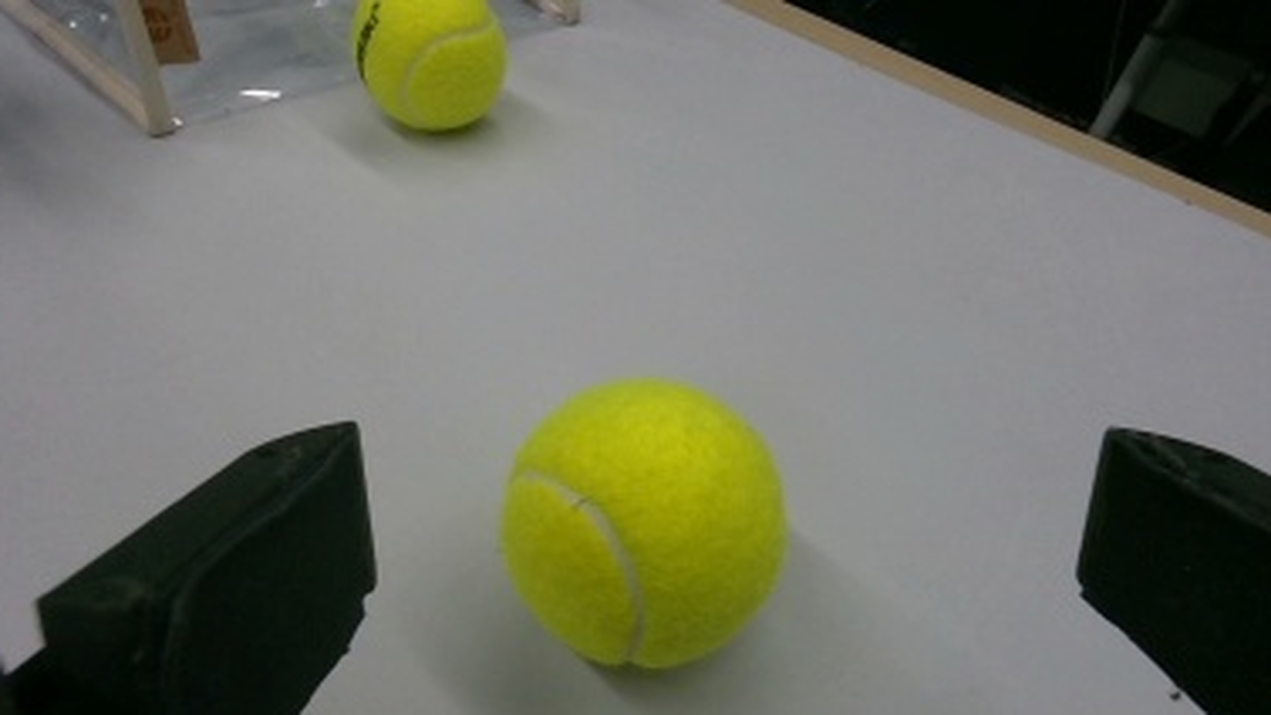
1. If the gripper traveled in a straight line from the camera to each object, which trip would be shorter, the yellow tennis ball near (642, 531) or the brown tag near (173, 42)?
the yellow tennis ball
2. To get the brown tag near (173, 42) sliding toward the yellow tennis ball near (642, 531), which side of it do I hit, right or left, camera view?
left
3. Someone named the side of the brown tag near (173, 42) that the yellow tennis ball near (642, 531) is on and got it wrong. Which side did they name, right or left?
left
4. Leaving out the nearer of the yellow tennis ball near (642, 531) and the brown tag near (173, 42) to the camera, is the brown tag near (173, 42) the one left?
yes
